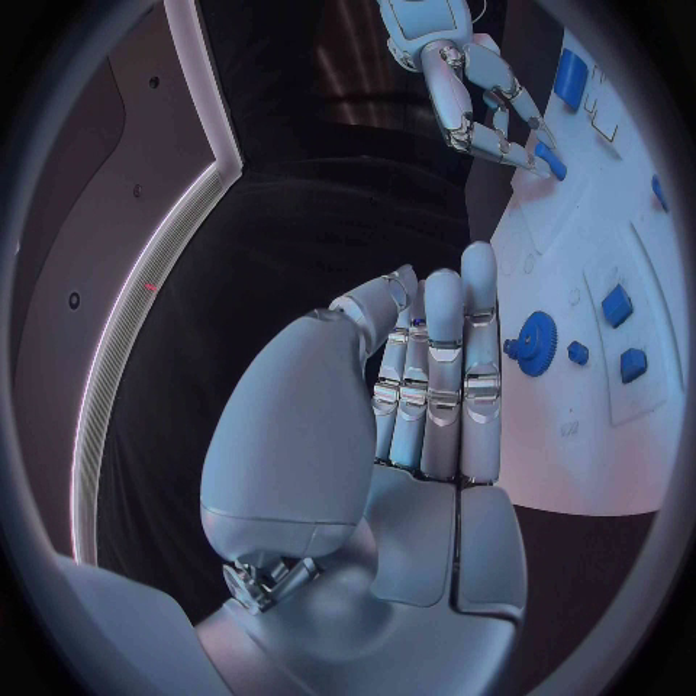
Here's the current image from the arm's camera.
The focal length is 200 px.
Check which of the spot at x=487, y=225 and the spot at x=392, y=137 is farther from the camera.
Answer:
the spot at x=392, y=137
Need to know if the spot at x=242, y=145 is further from the camera than the spot at x=503, y=450. (Y/N)
Answer:
Y
Roughly how far is the spot at x=224, y=186 from the spot at x=392, y=137 in the actual scene?
Answer:
around 113 cm
How much distance separates the camera from the spot at x=224, y=186?
Answer:
around 103 cm
